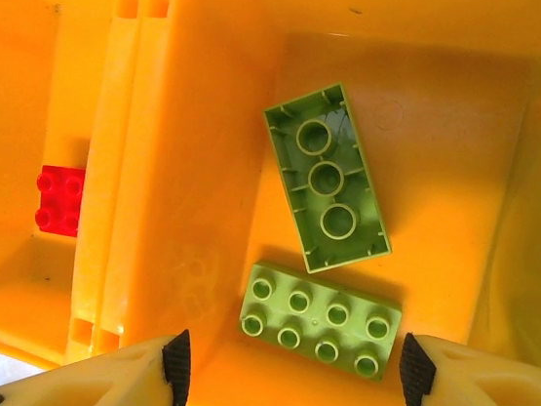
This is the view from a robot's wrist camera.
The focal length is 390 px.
### Which side of the fingers is the red lego on, and how far over? Reply in plain English.
Measured sideways from the fingers, the position of the red lego is 10.7 centimeters left.

### The long lime green brick @ (326, 178) sits on which side of the fingers, left or right? Reply in plain English.
The long lime green brick @ (326, 178) is positioned to the gripper's right.

### How deep is the long lime green brick @ (326, 178) relative to the fingertips, in the gripper's pointing direction? Reply in plain English.
The long lime green brick @ (326, 178) lies ahead of the gripper tips, along the gripper axis, by 6.5 centimeters.

### How much does the wrist need to advance for the fingertips to be even with the red lego? Reply in plain English.
Moving straight along its axis, the tool tip reaches the level of the red lego after 9.4 centimeters.

### Give the vertical distance between the gripper's pointing direction and the long lime green brick @ (326, 178) in the hand-mounted camera view. Reply in plain English.
Viewed through the wrist-mounted camera, the long lime green brick @ (326, 178) is displaced vertically from the gripper's boresight by 2.1 centimeters up.

### Vertical offset of the red lego w.r.t. gripper axis, end-effector frame. Reply in plain English.
Looking through the wrist camera, the vertical separation between the gripper's forward line and the red lego is 0.6 centimeters up.

